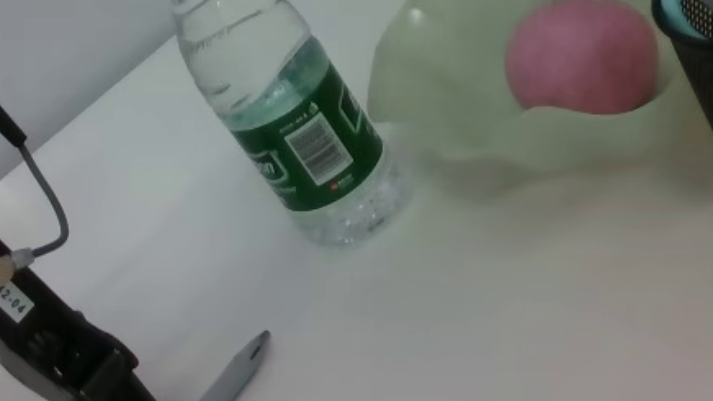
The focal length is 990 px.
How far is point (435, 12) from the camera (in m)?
0.53
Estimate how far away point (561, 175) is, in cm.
43.9
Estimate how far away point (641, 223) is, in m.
0.39
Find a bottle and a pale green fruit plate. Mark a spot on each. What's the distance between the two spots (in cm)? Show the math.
Bottle: pixel (265, 76), depth ≈ 44.4 cm
Pale green fruit plate: pixel (437, 82), depth ≈ 50.2 cm
Gap across the image ≈ 8.5 cm
Depth gap = 50.2 − 44.4 = 5.8 cm
Straight-line distance = √(gap across the image² + depth gap²) = √(8.5² + 5.8²) = 10.3 cm
